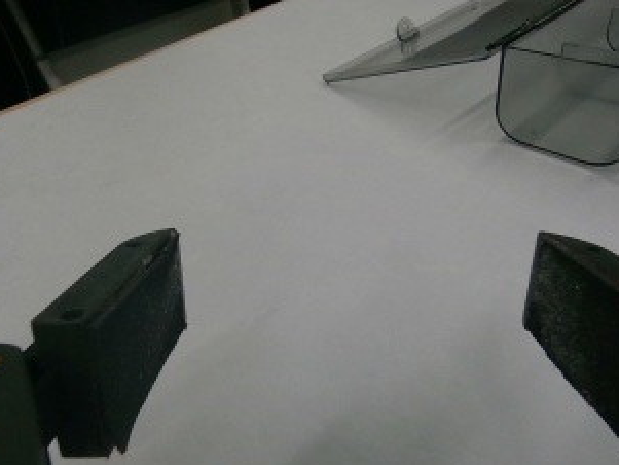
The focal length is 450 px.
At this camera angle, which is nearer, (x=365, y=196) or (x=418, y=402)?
(x=418, y=402)

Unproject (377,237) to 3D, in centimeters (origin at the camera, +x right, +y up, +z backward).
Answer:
(2.7, -0.2, -18.0)

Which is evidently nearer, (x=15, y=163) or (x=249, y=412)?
(x=249, y=412)

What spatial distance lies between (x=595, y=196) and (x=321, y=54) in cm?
22.4

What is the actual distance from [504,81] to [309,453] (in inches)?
6.92

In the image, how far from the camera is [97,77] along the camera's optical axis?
364 mm

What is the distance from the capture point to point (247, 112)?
0.918 ft

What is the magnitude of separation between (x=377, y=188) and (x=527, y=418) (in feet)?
0.374

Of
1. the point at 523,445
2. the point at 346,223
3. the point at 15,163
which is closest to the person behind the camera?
the point at 523,445

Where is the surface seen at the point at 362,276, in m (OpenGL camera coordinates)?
(0.020, -0.016, -0.165)

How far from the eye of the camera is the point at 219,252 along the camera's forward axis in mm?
186

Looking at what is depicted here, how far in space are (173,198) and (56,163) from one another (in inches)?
3.83

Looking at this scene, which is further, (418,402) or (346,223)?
(346,223)

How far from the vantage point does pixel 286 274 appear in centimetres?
17.2

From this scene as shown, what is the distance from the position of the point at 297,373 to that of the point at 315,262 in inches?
1.89

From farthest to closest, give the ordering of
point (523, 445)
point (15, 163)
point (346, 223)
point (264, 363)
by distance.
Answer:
1. point (15, 163)
2. point (346, 223)
3. point (264, 363)
4. point (523, 445)

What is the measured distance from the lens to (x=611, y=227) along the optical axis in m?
0.166

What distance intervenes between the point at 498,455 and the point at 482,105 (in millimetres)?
192

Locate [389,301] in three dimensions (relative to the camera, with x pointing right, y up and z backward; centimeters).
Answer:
(2.8, -2.4, -15.5)

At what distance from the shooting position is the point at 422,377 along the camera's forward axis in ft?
0.436

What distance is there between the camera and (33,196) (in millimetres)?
240

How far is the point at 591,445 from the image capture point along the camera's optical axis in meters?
0.113

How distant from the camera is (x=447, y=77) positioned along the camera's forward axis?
27.9cm
